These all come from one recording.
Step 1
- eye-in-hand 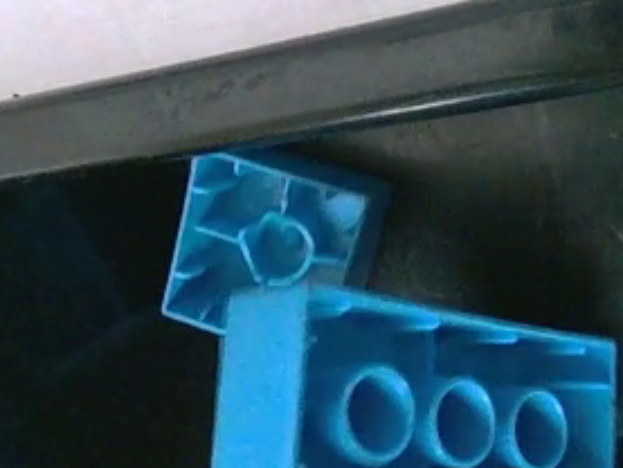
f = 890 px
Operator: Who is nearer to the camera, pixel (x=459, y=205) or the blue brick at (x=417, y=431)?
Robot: the blue brick at (x=417, y=431)
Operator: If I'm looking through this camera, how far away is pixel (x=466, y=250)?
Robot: 6.4 inches
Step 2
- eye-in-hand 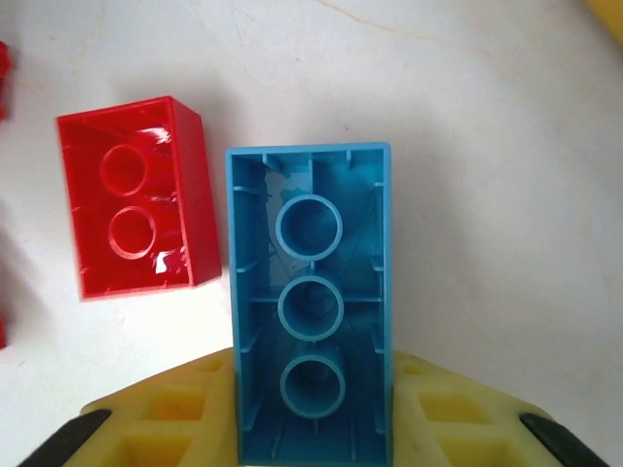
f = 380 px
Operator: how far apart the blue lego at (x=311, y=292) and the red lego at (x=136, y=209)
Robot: 1.9 inches
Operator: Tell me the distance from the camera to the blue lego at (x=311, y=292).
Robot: 3.4 inches
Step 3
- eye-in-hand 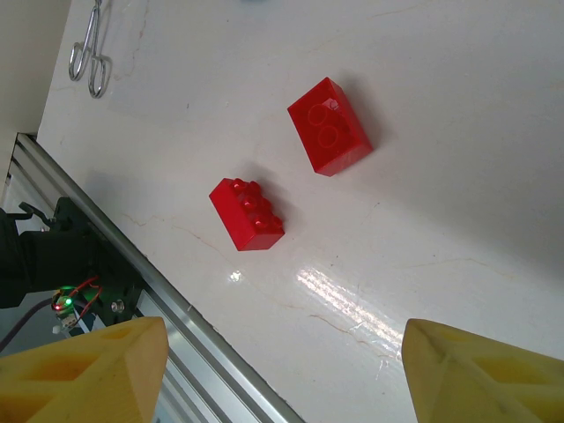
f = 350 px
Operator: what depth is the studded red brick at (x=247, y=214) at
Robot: 8.8 inches
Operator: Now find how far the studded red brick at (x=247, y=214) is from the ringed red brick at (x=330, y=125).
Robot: 3.0 inches
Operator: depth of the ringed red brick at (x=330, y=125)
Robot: 7.9 inches
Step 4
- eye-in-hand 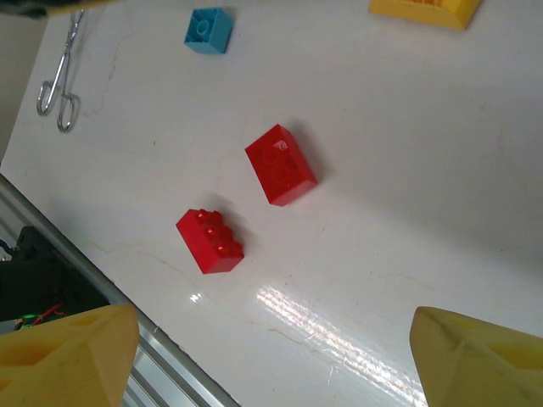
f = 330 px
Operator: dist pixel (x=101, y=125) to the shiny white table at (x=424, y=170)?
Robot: 13.7 inches
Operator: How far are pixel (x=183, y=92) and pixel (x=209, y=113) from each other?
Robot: 1.7 inches
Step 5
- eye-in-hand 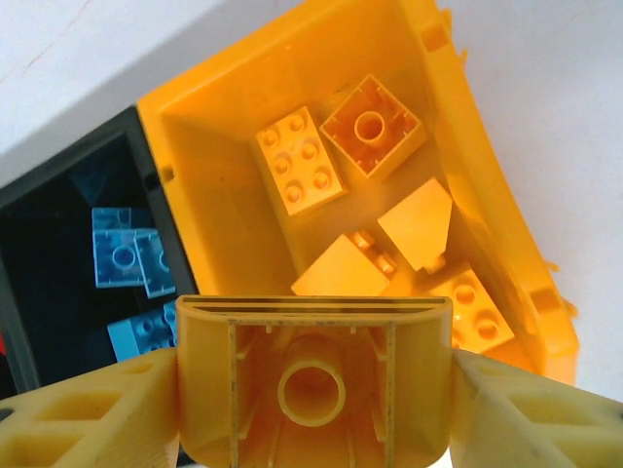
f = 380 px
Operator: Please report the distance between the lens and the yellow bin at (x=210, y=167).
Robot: 7.0 inches
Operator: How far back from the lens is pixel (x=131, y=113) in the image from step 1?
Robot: 3.8 inches
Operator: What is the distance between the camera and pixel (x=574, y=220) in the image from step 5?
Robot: 7.0 inches
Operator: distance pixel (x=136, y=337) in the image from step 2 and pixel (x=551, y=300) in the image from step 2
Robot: 4.9 inches
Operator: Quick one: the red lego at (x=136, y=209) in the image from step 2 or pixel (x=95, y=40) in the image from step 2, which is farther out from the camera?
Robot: pixel (x=95, y=40) in the image from step 2
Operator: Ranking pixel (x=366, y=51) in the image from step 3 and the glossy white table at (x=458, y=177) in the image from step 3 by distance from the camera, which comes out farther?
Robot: pixel (x=366, y=51) in the image from step 3
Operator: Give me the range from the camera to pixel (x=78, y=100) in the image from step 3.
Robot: 17.3 inches
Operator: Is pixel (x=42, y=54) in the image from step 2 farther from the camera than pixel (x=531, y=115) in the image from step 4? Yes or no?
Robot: no
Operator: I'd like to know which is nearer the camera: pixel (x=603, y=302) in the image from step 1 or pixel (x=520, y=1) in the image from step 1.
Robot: pixel (x=520, y=1) in the image from step 1
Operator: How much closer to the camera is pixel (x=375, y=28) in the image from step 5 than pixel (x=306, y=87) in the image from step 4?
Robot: 3.8 inches
